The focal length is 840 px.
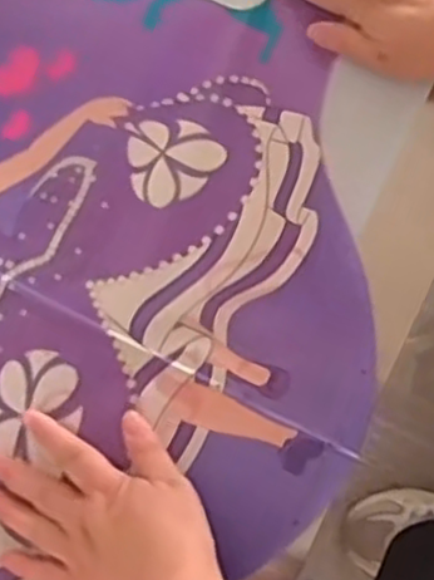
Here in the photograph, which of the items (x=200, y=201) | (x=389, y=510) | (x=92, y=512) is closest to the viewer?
(x=92, y=512)

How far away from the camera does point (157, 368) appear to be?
55.9cm

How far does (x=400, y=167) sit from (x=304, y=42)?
0.400ft

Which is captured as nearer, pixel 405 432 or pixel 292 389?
pixel 292 389

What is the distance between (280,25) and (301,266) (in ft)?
0.58

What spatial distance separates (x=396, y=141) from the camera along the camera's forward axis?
0.61 meters

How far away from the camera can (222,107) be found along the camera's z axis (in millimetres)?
582

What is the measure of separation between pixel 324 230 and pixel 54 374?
20.0 centimetres

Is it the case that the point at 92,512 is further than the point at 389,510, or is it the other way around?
the point at 389,510

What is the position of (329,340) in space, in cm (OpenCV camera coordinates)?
(7.4, 3.2, 54.7)

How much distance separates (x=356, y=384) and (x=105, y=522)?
171 mm

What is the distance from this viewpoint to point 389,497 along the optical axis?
0.93 meters

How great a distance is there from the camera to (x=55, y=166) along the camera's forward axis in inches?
23.32

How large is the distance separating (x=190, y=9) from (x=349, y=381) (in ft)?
0.94

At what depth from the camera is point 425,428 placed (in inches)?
37.46

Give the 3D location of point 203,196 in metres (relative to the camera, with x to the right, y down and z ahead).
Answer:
(-0.009, -0.065, 0.576)

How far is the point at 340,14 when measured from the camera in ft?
1.86

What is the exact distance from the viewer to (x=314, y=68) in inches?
22.74

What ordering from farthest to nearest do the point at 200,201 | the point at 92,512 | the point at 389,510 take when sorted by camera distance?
1. the point at 389,510
2. the point at 200,201
3. the point at 92,512

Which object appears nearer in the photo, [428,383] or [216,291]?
[216,291]

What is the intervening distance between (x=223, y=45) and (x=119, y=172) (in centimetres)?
11.9

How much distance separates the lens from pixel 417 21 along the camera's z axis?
521mm

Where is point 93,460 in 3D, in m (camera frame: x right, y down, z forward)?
(-0.073, 0.101, 0.534)
